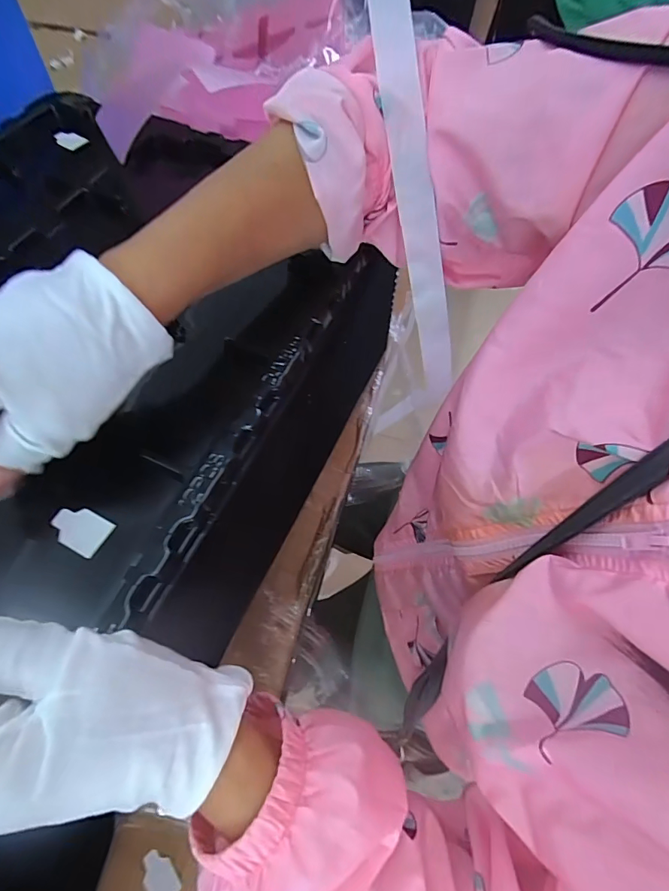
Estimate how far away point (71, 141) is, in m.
0.361
